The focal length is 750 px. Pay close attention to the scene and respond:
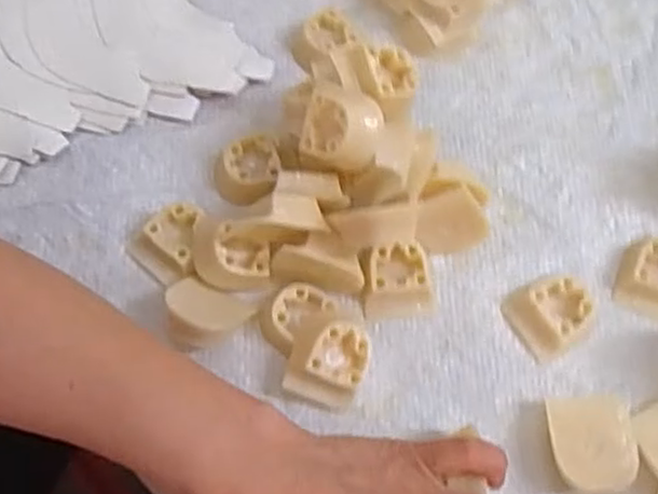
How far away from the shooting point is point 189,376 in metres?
0.323

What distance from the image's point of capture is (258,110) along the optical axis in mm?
437

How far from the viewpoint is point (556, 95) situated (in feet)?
1.473

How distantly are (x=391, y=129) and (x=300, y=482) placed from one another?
0.564ft

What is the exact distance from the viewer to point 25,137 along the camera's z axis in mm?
423

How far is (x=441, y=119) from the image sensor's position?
44.1 cm

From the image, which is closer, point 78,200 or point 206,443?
point 206,443

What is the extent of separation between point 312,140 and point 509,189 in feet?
0.413

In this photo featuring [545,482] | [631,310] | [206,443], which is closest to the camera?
[206,443]

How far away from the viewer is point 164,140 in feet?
1.413

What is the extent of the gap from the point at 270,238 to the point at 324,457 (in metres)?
0.118

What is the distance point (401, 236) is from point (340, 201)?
0.146 ft

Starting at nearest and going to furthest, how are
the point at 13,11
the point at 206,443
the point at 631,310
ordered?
the point at 206,443 < the point at 631,310 < the point at 13,11

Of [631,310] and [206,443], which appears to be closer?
[206,443]

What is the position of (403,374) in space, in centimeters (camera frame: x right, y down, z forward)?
(3.8, 6.5, 38.6)

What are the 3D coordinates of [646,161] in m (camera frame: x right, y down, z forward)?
(0.184, -0.050, 0.433)

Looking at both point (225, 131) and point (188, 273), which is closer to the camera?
point (188, 273)

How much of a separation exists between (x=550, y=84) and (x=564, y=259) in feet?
0.366

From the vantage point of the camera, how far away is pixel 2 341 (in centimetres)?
30.1

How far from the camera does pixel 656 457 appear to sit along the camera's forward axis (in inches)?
14.28

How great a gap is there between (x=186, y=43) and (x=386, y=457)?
0.264m

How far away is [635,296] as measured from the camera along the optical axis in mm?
402

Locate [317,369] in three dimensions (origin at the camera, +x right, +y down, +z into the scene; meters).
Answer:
(-0.005, 0.059, 0.364)
